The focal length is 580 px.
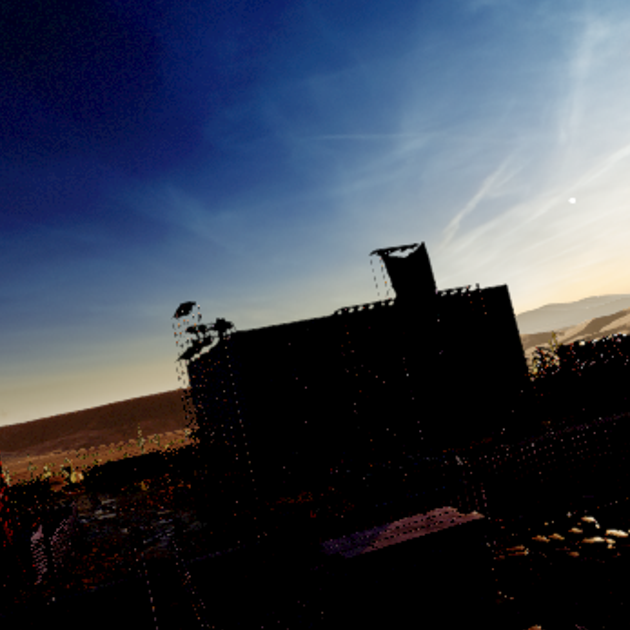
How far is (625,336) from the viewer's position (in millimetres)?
62119

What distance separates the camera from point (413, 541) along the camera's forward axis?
14.5 meters

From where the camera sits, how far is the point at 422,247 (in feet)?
153

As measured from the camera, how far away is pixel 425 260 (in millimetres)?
46289

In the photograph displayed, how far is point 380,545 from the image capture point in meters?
14.4

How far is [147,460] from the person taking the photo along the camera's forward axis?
6388 cm

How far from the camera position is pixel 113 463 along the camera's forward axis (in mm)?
63670
